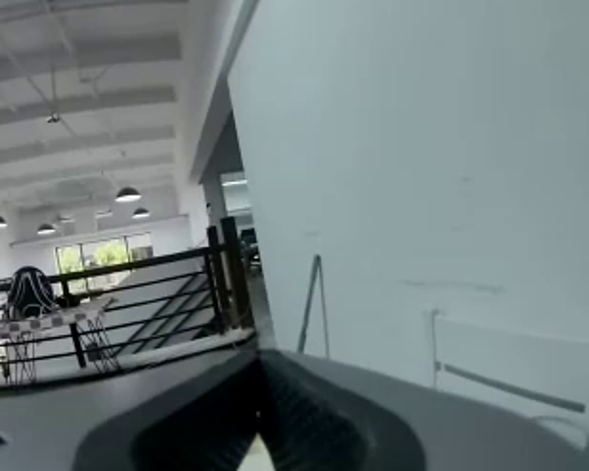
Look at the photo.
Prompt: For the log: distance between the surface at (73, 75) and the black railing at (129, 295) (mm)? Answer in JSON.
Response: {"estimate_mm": 3077}

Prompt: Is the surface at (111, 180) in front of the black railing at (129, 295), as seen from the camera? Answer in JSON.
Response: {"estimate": false}

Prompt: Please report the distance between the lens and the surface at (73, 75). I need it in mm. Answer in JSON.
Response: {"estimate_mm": 2870}

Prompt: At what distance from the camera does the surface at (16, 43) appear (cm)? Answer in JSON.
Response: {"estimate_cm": 191.5}

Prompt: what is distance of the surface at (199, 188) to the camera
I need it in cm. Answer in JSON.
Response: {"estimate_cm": 458.7}

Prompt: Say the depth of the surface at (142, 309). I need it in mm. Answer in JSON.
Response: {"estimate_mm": 2564}

